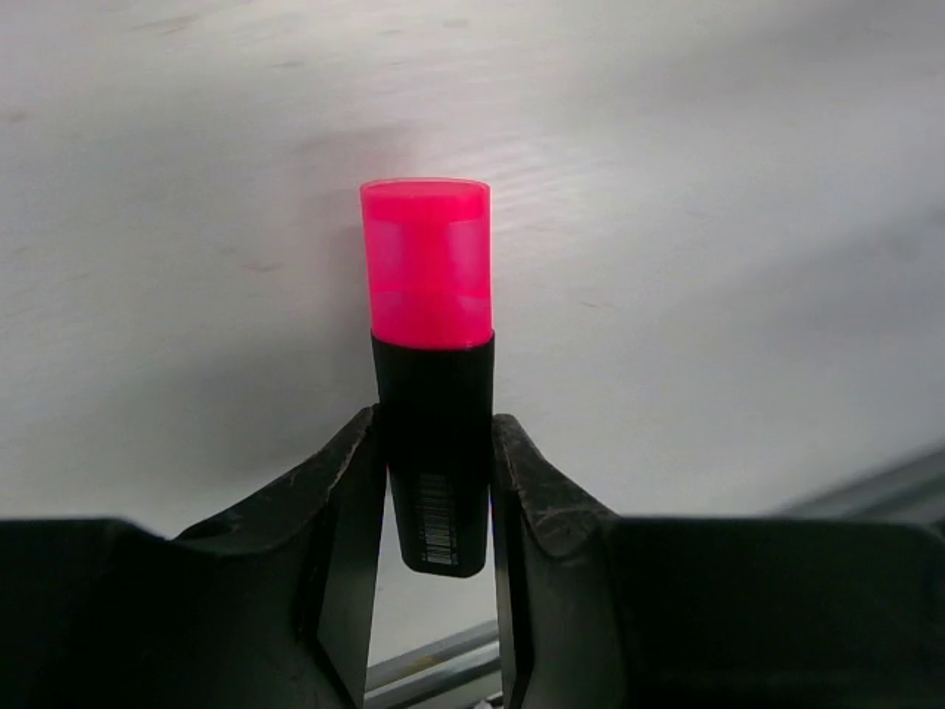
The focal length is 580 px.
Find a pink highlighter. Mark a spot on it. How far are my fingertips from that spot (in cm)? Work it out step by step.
Where the fingertips would meet: at (440, 425), depth ≈ 14.9 cm
Pink highlighter: at (424, 225), depth ≈ 10.8 cm
Forward = object depth - fingertip depth = 10.8 - 14.9 = -4.1 cm
Right of the fingertips ≈ -0.2 cm
Down from the fingertips ≈ -4.2 cm
Distance = √(forward² + right² + down²) = √((-4.1)² + (-0.2)² + (-4.2)²) = 5.9 cm
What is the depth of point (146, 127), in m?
0.126
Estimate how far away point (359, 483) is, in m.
0.096
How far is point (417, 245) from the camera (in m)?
0.110
